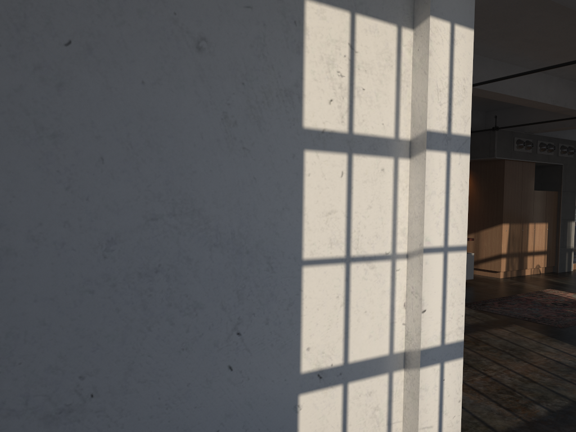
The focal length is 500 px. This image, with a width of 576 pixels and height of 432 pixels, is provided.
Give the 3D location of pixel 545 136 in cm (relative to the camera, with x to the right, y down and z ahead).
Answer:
(564, -215, 1190)

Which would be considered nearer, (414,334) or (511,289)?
(414,334)

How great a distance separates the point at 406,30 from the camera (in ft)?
9.93

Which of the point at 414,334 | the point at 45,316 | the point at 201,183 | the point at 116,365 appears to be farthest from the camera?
the point at 414,334

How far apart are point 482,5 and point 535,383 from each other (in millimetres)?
4146

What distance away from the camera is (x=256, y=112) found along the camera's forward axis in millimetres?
2486

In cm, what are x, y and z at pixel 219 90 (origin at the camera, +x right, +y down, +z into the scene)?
(-43, -65, 237)

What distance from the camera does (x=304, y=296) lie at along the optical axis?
271 centimetres

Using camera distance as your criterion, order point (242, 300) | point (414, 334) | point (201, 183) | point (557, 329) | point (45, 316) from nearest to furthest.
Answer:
point (45, 316) → point (201, 183) → point (242, 300) → point (414, 334) → point (557, 329)

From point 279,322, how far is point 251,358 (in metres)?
0.24

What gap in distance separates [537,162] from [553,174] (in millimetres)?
1171

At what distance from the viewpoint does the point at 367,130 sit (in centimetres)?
289

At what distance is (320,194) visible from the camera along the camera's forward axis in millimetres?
2728

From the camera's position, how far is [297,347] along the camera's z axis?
8.84 ft

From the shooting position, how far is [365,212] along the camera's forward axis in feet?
9.57

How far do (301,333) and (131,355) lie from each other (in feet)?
2.94

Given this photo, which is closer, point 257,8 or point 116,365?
point 116,365

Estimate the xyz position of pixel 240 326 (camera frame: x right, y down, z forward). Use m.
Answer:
(-0.34, 0.50, 2.50)

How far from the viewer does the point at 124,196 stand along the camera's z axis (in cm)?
215

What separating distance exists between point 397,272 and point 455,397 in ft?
3.07

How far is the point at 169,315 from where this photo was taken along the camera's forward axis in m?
2.29

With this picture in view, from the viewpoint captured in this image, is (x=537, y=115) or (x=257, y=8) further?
(x=537, y=115)

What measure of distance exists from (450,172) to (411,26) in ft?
3.05
